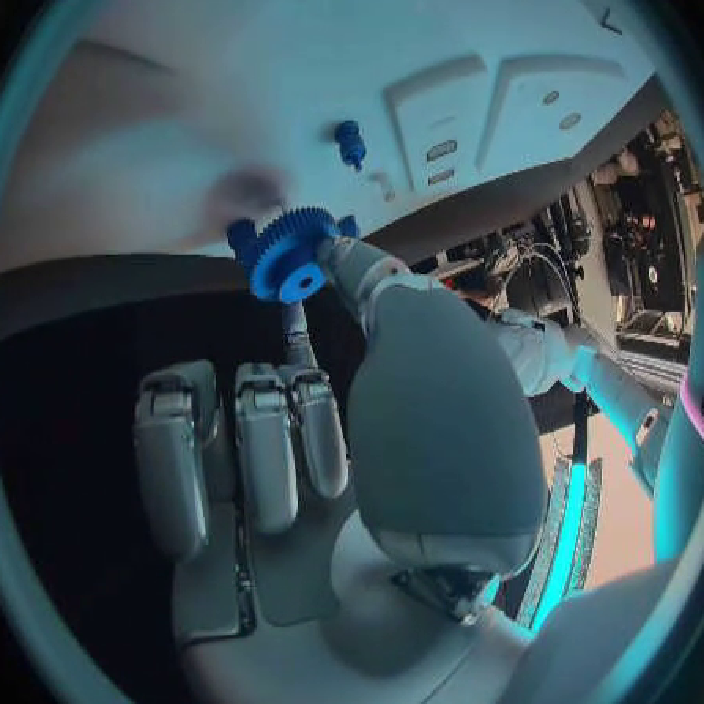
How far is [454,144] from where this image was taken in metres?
0.108

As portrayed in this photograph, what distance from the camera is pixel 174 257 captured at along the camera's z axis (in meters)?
0.121

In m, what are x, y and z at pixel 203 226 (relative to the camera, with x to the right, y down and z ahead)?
(-0.098, -0.066, 0.111)

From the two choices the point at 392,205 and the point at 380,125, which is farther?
the point at 392,205

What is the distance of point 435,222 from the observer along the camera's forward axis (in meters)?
0.287

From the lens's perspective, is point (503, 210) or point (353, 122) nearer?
point (353, 122)

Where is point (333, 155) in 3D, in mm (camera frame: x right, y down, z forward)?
(-11, -93, 105)

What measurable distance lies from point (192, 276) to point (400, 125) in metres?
0.197

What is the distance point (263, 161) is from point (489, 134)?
5.88 inches

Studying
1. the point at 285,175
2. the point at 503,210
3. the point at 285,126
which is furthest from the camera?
the point at 503,210

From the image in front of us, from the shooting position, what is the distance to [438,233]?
35.3 cm

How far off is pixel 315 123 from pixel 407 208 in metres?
0.162

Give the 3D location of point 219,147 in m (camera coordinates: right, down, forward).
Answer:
(-0.060, -0.074, 0.067)

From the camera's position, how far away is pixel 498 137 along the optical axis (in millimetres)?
102

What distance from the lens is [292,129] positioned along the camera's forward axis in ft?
0.254

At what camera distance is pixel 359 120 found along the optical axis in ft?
0.276

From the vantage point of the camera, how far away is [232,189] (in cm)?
9.7

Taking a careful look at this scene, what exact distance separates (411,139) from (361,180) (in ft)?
0.160

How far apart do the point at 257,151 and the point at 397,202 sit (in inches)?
5.83

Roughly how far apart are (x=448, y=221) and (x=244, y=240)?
0.303 metres

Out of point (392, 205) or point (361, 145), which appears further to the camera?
point (392, 205)

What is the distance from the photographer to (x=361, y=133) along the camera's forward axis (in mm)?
93

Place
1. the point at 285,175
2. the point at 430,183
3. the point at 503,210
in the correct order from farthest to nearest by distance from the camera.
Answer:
the point at 503,210, the point at 430,183, the point at 285,175
